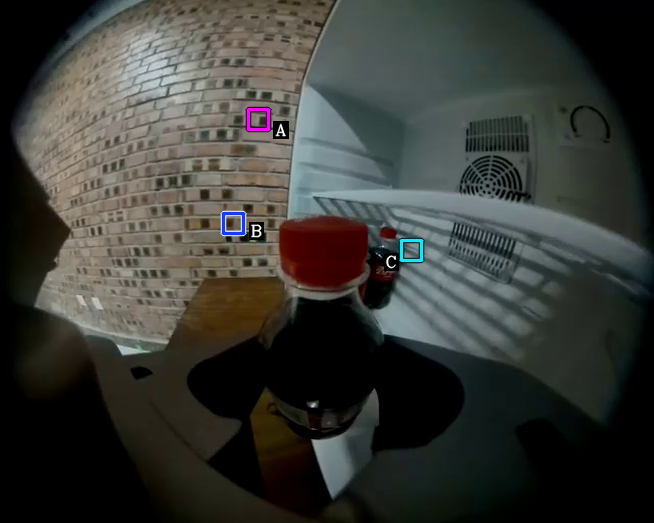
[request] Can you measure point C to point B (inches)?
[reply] roughly 26.1 inches
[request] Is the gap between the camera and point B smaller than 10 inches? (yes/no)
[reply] no
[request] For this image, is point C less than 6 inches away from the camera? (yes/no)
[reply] no
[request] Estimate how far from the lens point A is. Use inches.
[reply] roughly 18.5 inches
